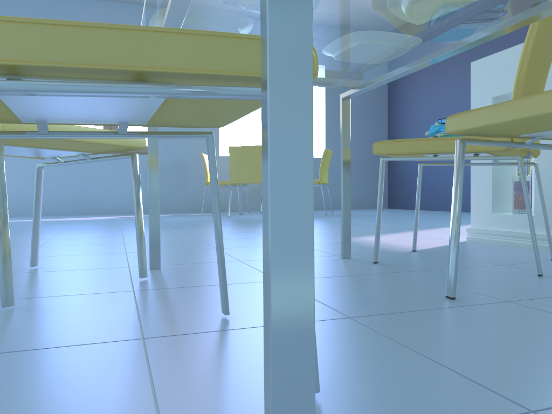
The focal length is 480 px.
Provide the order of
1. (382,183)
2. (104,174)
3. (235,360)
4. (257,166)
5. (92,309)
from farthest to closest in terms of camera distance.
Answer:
(104,174), (257,166), (382,183), (92,309), (235,360)

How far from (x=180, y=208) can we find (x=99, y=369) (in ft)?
17.7

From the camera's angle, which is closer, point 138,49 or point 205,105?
point 138,49

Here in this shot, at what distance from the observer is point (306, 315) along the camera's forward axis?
0.32 metres

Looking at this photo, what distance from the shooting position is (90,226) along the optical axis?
350cm

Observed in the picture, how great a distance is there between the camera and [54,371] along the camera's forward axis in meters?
0.60

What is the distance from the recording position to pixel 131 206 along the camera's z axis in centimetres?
573

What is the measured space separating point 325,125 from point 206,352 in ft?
19.9

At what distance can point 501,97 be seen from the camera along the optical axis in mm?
2022

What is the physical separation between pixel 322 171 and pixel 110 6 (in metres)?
3.18

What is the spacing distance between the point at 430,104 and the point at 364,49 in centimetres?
508

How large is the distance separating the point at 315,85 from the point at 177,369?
108 cm

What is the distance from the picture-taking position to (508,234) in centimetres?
193

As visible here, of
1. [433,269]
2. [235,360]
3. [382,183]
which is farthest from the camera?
[382,183]

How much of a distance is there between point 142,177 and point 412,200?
3.46 m

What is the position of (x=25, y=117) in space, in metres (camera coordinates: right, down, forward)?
(-0.35, -0.12, 0.66)

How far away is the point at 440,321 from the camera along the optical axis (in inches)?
32.1

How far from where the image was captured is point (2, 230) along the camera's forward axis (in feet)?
3.04

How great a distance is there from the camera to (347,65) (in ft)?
4.40

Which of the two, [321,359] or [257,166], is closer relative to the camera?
[321,359]

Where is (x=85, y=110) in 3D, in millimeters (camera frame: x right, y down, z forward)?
(-245, -125, 617)

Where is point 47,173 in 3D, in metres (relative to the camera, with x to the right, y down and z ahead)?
(-2.60, -0.38, 5.43)

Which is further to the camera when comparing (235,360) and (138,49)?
(235,360)
